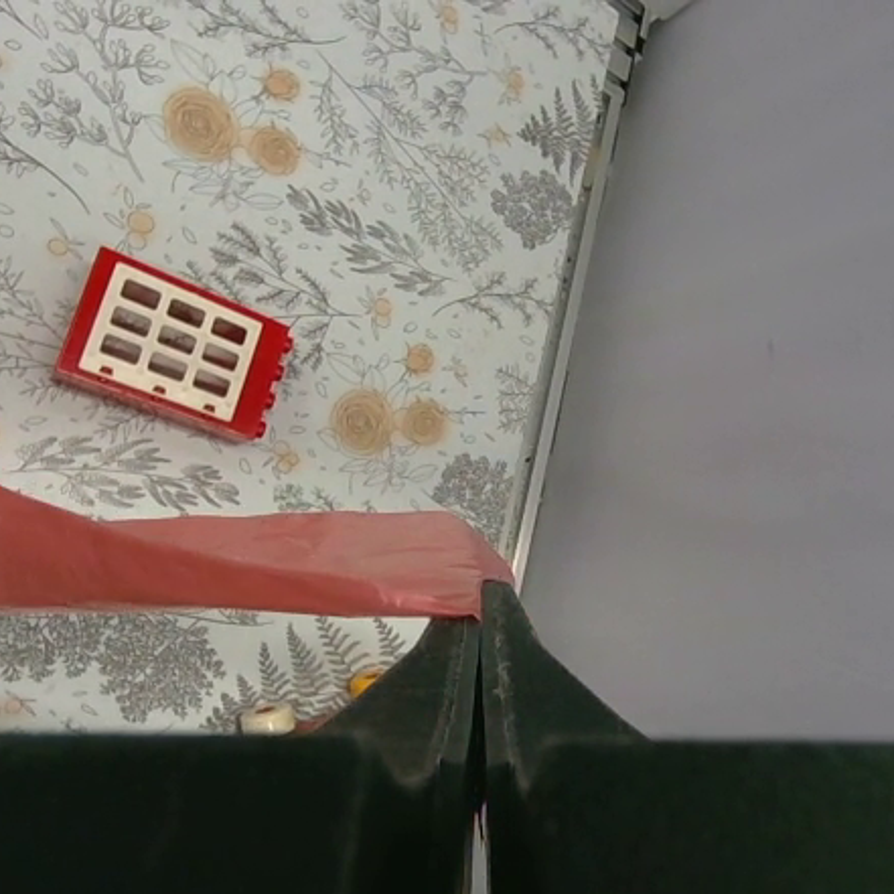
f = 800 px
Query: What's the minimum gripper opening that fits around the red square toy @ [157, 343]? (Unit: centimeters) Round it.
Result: About 6 cm.
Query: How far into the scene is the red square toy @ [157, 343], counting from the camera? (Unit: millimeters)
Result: About 382 mm.
